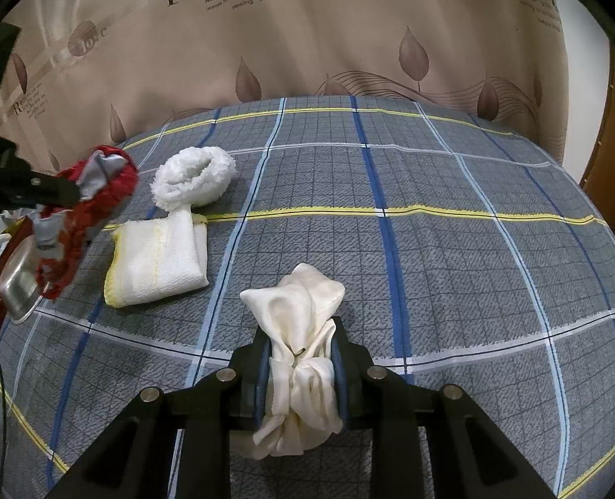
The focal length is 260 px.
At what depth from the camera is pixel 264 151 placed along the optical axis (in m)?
0.260

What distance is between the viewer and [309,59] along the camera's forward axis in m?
0.307

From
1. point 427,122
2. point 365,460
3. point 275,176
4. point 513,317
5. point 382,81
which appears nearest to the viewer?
point 365,460

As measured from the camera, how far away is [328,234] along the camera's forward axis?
169 millimetres

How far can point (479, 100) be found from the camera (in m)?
0.319

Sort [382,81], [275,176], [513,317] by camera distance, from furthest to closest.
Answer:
[382,81] > [275,176] > [513,317]

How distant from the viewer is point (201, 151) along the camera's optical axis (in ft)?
0.547

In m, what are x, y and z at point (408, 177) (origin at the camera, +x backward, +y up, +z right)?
(-0.210, 0.066, 0.091)

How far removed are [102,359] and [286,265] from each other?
0.462 ft

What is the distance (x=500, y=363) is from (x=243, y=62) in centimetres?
45.5

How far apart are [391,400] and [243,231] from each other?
0.486ft

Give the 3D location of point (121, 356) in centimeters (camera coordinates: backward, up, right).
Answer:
(-11.6, -6.5, -11.5)

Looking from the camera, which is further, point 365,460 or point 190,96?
point 190,96

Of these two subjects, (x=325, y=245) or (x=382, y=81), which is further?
(x=382, y=81)

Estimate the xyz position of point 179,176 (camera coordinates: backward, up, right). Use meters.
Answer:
(-0.162, 0.054, -0.092)

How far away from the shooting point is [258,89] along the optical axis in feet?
1.125

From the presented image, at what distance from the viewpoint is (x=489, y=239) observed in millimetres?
154

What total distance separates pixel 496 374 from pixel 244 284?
0.153 meters

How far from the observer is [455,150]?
0.246 m

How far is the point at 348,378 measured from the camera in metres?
0.075

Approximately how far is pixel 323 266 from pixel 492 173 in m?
0.222

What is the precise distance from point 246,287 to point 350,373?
0.088m

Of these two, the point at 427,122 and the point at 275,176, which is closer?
the point at 275,176
